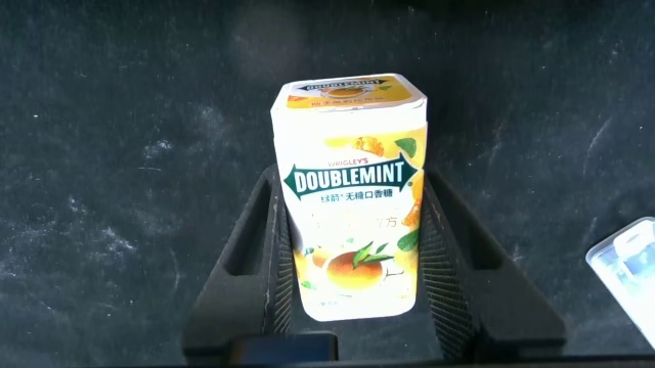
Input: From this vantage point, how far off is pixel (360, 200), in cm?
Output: 9.6 centimetres
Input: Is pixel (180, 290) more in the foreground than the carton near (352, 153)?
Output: No
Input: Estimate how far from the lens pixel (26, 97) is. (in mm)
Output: 112 millimetres
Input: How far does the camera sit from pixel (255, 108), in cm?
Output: 11.9 centimetres
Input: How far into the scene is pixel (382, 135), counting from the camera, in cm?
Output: 8.8 centimetres
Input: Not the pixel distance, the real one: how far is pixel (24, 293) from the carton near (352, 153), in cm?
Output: 16.6 centimetres
